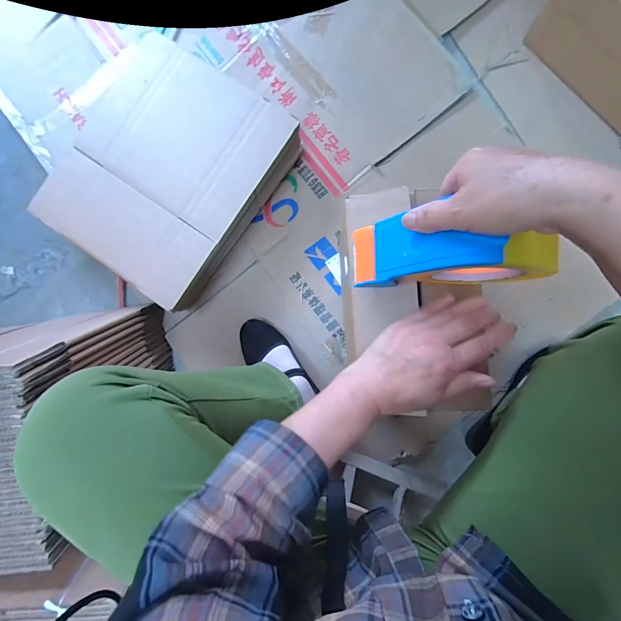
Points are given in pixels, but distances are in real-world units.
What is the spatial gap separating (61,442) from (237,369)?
0.23 meters

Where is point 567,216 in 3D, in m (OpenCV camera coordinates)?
(0.148, -0.054, 0.200)

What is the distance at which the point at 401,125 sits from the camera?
2.174ft

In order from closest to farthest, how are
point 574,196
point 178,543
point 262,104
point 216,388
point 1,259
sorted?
point 574,196 < point 178,543 < point 216,388 < point 262,104 < point 1,259

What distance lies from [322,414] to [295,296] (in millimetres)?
387

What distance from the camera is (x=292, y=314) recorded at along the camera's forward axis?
2.217ft

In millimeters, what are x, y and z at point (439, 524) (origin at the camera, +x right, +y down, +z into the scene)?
(140, 231, 376)

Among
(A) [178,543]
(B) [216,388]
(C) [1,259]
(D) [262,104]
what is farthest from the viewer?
(C) [1,259]

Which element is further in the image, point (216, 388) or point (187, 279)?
point (187, 279)

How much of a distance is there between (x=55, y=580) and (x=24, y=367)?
24.1 centimetres

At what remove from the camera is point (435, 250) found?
293 mm

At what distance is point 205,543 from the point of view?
0.24 m

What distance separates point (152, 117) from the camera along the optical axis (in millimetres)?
608

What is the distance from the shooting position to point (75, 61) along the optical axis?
753 millimetres

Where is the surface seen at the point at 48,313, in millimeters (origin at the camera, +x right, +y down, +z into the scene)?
(-557, 6, 739)

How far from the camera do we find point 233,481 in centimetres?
26.5

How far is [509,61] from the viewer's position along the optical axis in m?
0.66

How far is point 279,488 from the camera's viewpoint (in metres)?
0.27

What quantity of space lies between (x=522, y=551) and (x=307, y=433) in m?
0.21

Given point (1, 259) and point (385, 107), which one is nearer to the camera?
point (385, 107)

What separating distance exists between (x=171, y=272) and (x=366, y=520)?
1.560 feet

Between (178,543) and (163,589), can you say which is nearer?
(163,589)

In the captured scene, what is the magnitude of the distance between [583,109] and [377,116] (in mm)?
380
